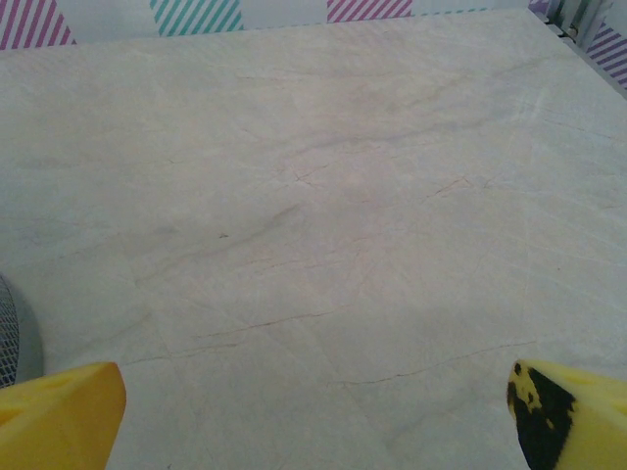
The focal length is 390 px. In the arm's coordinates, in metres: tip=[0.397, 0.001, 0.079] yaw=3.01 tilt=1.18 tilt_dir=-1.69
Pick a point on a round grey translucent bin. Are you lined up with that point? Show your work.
Round grey translucent bin: pixel (21, 343)
Going straight down, the gripper lands at: (321, 447)
Error right in the picture ≈ -0.127 m
Error up in the picture ≈ 0.039 m
Picture right, in the arm's axes = (cos(yaw), sin(yaw)) = (cos(3.01), sin(3.01)) = (-0.991, 0.131)
Picture up, in the arm's axes = (-sin(yaw), cos(yaw)) = (-0.131, -0.991)
Move = error right · picture right + error up · picture up = -0.127 · (-0.991, 0.131) + 0.039 · (-0.131, -0.991) = (0.121, -0.055) m
New position = tip + move = (0.397, 0.001) + (0.121, -0.055) = (0.518, -0.054) m
Distance to move = √(0.121² + (-0.055)²) = 0.133 m
Lined up (within 0.02 m)? 0.133 ≥ 0.02, so no
